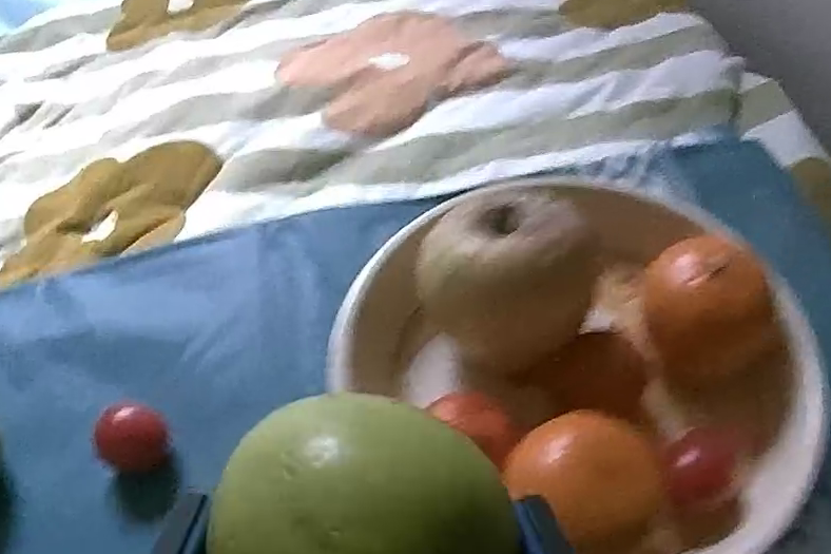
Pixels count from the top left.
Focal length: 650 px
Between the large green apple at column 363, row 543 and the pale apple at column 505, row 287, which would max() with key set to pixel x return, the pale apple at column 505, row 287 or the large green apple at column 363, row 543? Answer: The pale apple
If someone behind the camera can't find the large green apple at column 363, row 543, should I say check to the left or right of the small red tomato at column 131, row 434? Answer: Right
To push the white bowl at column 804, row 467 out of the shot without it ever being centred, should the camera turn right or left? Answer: Left
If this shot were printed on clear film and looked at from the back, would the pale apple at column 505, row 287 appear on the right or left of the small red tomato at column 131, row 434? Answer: Left
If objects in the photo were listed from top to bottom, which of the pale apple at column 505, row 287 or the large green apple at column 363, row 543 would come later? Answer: The large green apple
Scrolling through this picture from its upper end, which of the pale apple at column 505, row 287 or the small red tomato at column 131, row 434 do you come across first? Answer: The pale apple
